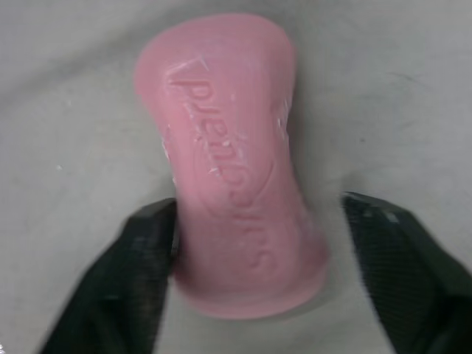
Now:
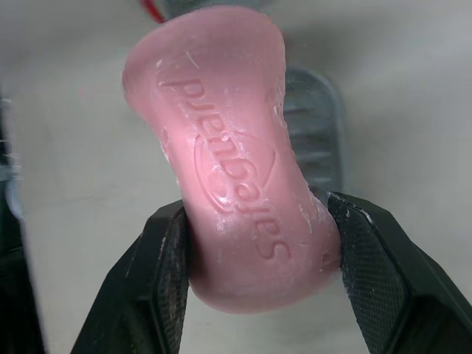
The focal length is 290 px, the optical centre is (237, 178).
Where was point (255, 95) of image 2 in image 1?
moved
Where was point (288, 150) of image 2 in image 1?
moved
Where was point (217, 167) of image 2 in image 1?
moved
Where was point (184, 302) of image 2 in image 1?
on the gripper
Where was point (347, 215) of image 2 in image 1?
on the gripper
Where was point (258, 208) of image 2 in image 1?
moved
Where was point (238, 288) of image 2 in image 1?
moved
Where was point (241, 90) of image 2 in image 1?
moved
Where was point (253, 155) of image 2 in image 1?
moved
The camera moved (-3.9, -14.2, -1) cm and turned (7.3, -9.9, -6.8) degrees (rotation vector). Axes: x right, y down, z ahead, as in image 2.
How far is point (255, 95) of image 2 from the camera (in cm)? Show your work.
Same point in image 1: it moved, so can't triangulate
Estimated depth: about 7.7 cm
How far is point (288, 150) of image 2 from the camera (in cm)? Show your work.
Same point in image 1: it moved, so can't triangulate
Estimated depth: about 8.5 cm
